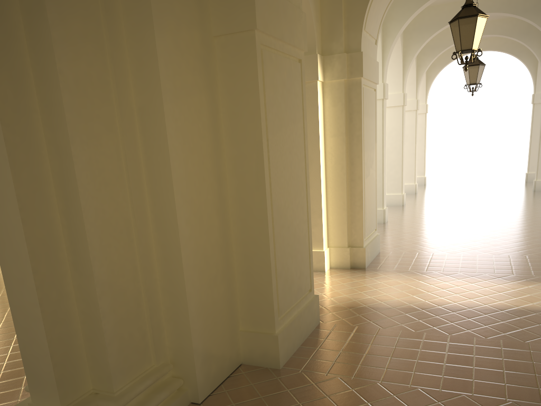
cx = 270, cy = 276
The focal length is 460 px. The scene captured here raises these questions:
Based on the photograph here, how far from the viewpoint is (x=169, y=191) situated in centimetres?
416

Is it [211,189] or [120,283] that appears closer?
[120,283]

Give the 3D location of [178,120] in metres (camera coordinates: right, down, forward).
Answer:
(-0.82, -1.40, 4.15)

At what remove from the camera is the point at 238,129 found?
4798 mm

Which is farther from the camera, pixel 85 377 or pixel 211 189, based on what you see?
pixel 211 189

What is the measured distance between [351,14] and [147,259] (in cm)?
643

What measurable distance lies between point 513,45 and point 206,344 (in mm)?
22969

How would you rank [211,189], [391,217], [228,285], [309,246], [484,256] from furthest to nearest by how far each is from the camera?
[391,217] > [484,256] > [309,246] > [228,285] > [211,189]

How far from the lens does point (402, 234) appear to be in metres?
12.2

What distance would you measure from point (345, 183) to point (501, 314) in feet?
12.5

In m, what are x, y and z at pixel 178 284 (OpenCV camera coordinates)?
(-0.88, 0.07, 4.41)

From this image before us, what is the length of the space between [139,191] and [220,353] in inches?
76.6

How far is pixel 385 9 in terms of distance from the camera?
9.00 metres

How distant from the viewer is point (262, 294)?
523cm

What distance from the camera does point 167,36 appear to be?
3944 mm

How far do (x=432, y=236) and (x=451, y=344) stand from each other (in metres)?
6.74

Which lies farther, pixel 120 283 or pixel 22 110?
pixel 120 283

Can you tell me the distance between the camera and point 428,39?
620 inches

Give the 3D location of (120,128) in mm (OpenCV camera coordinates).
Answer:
(-1275, -1260, 3939)

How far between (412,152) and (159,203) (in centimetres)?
1836

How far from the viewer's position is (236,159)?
16.1ft

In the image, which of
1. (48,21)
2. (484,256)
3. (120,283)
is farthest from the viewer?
(484,256)

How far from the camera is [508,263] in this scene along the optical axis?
8959 millimetres
